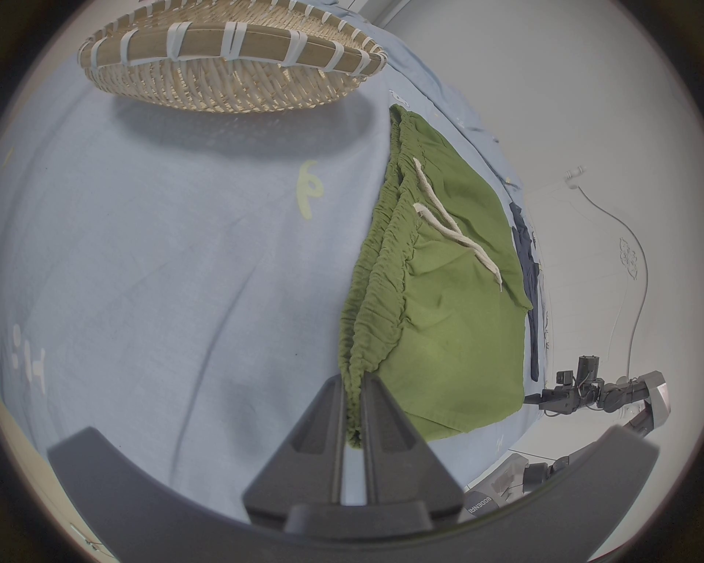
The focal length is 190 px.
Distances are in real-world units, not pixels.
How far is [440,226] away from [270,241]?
0.143 m

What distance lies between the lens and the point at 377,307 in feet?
0.339

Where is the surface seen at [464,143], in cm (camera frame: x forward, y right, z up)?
(45.7, 35.4, 43.5)

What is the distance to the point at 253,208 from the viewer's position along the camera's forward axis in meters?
0.106

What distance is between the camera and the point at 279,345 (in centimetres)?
9.8

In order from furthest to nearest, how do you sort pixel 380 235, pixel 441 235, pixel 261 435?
pixel 441 235 > pixel 380 235 > pixel 261 435

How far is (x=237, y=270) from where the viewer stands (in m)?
0.095

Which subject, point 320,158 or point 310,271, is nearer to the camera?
point 310,271

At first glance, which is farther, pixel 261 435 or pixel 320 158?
pixel 320 158

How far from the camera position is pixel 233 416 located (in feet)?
0.248

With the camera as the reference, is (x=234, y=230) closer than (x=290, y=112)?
Yes

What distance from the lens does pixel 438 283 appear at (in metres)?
0.148

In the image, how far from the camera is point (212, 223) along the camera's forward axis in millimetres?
91

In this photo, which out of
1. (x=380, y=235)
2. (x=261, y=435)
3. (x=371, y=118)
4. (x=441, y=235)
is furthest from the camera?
(x=371, y=118)

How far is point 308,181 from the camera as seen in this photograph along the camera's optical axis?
131 millimetres

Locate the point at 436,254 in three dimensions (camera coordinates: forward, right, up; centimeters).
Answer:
(14.9, 7.1, 2.2)

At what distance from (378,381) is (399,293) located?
5.3 cm

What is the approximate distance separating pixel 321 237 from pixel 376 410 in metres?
0.106

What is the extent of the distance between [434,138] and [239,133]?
0.875ft

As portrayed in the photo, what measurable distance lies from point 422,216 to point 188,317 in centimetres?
17.9

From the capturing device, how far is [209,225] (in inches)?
3.54

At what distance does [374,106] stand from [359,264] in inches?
9.56

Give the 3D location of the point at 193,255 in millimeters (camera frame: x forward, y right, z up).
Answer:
(83, -85, 14)
